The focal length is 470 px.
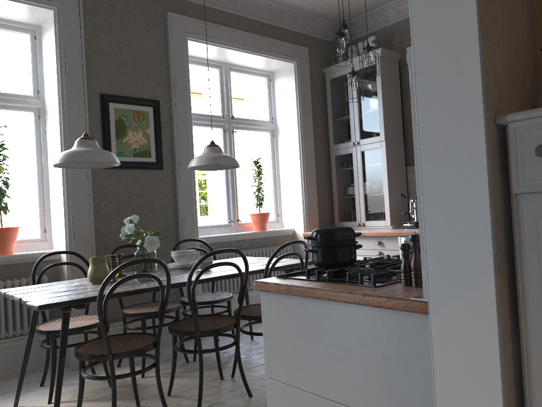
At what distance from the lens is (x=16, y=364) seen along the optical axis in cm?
352

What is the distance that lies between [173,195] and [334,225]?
2.06 metres

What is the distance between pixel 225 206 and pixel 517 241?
13.9ft

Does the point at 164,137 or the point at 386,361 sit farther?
the point at 164,137

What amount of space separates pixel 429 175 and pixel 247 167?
869 centimetres

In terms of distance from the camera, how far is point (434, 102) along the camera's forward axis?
3.69 ft

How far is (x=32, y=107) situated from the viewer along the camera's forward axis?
386 centimetres

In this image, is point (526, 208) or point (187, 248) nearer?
point (526, 208)

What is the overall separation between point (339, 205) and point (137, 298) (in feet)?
8.27

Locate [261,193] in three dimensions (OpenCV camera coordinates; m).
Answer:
(-0.34, -0.12, 5.26)

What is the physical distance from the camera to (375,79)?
5.02 meters

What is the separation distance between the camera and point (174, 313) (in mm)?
4128

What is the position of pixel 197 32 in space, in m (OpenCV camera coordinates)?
(-0.89, -1.62, 4.45)

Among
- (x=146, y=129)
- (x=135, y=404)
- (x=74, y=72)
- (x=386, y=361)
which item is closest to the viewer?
(x=386, y=361)

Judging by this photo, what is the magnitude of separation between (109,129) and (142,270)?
156cm

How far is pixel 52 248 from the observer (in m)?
3.86

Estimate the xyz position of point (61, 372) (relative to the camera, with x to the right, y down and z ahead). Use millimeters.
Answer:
(-1170, 859, 2389)

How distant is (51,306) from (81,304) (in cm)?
15

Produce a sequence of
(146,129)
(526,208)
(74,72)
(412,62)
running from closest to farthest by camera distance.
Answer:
(526,208) → (412,62) → (74,72) → (146,129)

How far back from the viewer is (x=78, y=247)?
11.9ft

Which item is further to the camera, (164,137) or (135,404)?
(164,137)

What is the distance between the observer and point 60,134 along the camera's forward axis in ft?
11.9

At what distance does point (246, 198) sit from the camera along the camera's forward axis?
31.7 feet
